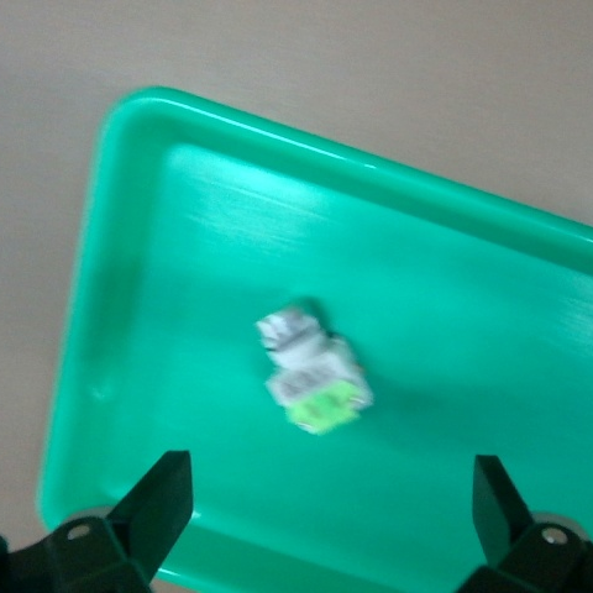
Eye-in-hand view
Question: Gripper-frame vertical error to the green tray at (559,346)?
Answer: It's 32 mm up.

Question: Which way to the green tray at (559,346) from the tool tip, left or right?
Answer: For the green tray at (559,346), it's right.

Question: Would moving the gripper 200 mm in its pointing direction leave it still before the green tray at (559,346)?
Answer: no

